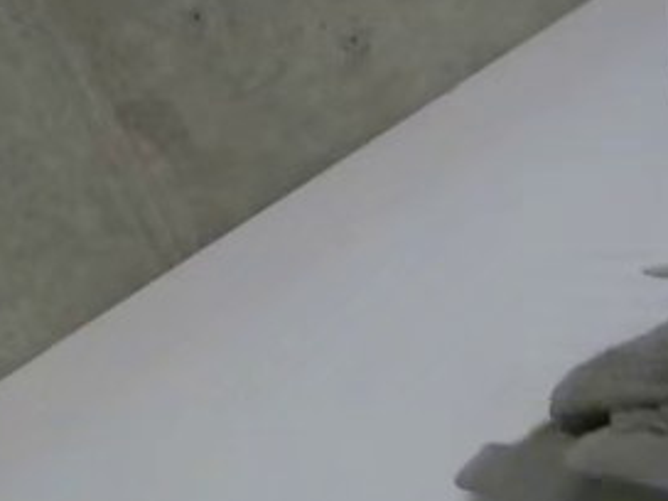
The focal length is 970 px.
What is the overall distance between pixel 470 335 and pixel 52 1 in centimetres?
39.4

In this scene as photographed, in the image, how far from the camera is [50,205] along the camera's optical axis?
651 millimetres

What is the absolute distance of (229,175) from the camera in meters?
0.720

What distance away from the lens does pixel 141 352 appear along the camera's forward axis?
0.563 metres

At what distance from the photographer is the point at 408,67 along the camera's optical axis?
0.796 metres

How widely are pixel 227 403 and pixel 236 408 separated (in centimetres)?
1.2

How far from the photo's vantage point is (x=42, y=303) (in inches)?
25.72

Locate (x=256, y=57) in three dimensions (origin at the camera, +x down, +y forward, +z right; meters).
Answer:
(-0.146, 0.723, -0.059)

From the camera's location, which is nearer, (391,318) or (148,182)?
(391,318)

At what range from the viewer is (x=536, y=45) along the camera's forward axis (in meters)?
0.822

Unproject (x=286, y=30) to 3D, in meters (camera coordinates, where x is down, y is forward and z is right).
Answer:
(-0.169, 0.735, -0.037)

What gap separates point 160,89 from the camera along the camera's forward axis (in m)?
0.686

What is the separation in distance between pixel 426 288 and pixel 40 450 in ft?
0.708

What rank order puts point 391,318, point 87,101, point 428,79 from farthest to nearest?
1. point 428,79
2. point 87,101
3. point 391,318

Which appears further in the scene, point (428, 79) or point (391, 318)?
point (428, 79)

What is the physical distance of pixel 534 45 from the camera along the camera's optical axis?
822 mm

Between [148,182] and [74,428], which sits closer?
[74,428]

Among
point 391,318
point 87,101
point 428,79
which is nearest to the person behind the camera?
point 391,318

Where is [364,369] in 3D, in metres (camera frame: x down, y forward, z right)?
(0.051, 0.424, 0.012)

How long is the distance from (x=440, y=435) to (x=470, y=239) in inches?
6.75

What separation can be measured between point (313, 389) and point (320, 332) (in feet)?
0.182

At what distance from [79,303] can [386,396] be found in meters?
0.336

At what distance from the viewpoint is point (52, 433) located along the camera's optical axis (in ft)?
1.662
